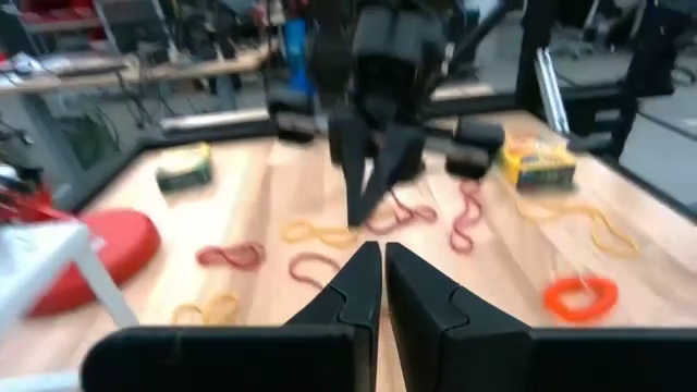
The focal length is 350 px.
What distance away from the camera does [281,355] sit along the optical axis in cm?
3.5

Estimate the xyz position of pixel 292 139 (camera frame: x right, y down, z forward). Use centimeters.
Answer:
(-5.3, -5.3, 31.7)

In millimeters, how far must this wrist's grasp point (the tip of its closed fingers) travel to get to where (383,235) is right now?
279

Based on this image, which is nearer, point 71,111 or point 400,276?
point 400,276

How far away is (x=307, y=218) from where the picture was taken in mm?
427

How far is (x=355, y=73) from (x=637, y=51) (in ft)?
2.166

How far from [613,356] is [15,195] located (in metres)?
0.444

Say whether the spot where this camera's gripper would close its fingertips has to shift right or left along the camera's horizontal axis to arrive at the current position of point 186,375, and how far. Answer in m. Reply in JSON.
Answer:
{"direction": "left", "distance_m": 0.027}

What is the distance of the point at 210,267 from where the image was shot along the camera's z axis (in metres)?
0.367

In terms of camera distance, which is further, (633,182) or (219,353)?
(633,182)

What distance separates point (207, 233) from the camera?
0.420 m

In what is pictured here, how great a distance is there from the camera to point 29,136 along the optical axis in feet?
9.459

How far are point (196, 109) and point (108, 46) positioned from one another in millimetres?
921

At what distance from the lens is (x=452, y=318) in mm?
61

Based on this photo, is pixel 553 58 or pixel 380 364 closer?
pixel 380 364

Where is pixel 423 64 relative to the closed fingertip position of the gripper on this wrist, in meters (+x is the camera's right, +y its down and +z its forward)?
(0.038, -0.108, 0.124)

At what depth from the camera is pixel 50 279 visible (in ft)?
0.587

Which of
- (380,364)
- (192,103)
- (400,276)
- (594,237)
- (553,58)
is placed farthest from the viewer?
(192,103)

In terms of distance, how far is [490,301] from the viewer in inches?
11.74

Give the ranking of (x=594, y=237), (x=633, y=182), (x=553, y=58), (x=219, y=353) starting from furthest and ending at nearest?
1. (x=553, y=58)
2. (x=633, y=182)
3. (x=594, y=237)
4. (x=219, y=353)

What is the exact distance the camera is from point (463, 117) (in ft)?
2.182

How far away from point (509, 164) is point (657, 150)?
8.110ft

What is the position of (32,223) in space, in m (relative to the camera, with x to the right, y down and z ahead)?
(-0.303, 0.023, 0.332)

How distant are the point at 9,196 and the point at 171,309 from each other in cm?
18.1

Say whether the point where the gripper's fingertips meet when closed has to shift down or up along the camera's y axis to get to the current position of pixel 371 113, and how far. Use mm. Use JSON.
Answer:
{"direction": "up", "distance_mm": 83}

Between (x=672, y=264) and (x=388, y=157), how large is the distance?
28.4cm

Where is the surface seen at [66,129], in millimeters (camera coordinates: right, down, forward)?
(-2013, -497, 2468)
